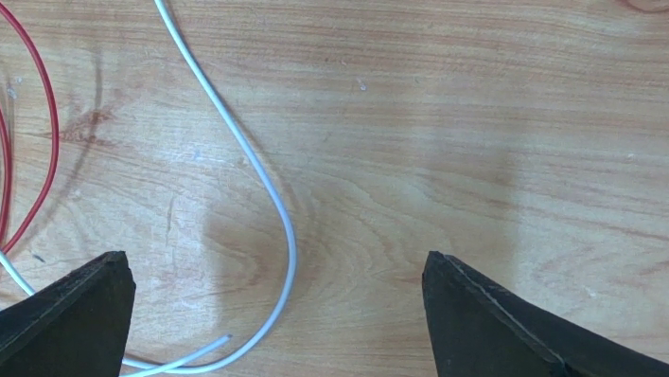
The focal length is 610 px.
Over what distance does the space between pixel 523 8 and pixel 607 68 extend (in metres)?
0.03

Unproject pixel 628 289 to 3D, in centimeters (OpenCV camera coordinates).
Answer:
(7.9, 2.7, 17.2)

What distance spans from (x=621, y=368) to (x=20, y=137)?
0.17m

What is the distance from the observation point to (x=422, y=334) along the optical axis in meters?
0.18

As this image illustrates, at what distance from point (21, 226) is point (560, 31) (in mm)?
166

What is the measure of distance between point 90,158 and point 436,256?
4.29 inches

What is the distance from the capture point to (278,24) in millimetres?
175

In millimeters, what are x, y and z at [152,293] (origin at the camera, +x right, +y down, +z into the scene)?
(-57, 32, 184)

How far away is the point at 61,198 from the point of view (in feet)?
0.61

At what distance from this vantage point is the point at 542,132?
0.17 meters

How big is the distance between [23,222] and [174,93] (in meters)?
0.06

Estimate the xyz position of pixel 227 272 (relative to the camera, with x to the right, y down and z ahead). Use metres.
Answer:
(-0.033, 0.025, 0.182)

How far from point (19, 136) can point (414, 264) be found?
0.13m

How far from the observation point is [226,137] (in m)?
0.18

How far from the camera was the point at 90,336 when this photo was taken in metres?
0.11

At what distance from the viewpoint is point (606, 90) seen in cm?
16.9

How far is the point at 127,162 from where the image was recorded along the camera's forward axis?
182 millimetres

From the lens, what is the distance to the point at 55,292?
0.364 feet
